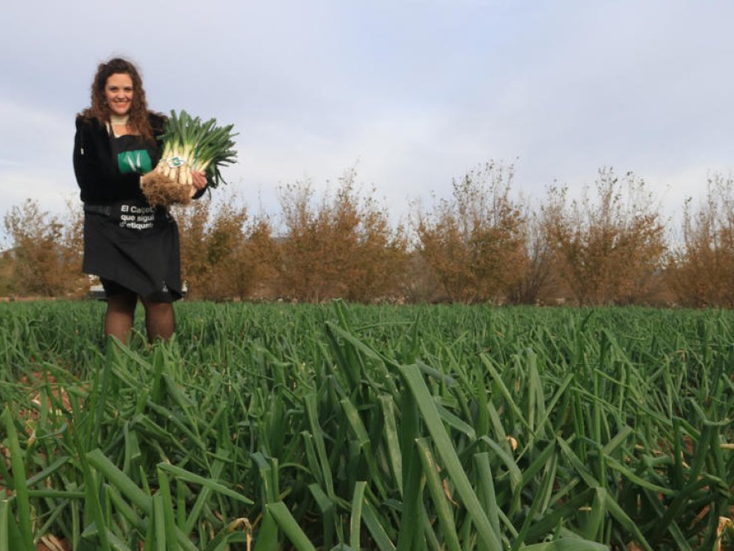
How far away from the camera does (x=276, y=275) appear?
57.6ft

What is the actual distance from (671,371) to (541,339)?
0.44 meters

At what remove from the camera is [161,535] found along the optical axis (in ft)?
2.07

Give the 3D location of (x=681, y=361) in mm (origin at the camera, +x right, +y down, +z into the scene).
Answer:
(1092, 297, 2116)

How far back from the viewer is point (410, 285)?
19.4 m

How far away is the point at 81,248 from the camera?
59.2ft

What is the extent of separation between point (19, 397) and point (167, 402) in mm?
601

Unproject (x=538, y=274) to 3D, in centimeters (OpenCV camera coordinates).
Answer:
(512, -2, 1829)

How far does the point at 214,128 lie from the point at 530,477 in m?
3.88

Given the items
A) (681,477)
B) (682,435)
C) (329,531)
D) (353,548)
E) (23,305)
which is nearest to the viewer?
(353,548)

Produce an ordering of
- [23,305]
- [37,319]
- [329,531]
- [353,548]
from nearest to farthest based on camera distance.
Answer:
[353,548] < [329,531] < [37,319] < [23,305]

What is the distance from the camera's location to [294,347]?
6.77 feet

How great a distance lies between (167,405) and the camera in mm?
1404

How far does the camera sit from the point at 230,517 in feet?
3.39

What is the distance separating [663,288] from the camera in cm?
1848

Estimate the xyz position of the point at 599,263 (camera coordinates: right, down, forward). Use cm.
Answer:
(592, -31, 1555)

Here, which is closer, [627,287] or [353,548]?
[353,548]

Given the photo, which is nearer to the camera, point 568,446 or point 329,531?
point 329,531

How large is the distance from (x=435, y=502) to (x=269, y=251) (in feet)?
54.0

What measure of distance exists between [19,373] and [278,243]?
1433 centimetres

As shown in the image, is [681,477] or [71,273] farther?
[71,273]

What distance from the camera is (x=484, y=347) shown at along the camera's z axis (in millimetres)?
2264

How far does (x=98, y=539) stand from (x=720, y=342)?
213 centimetres
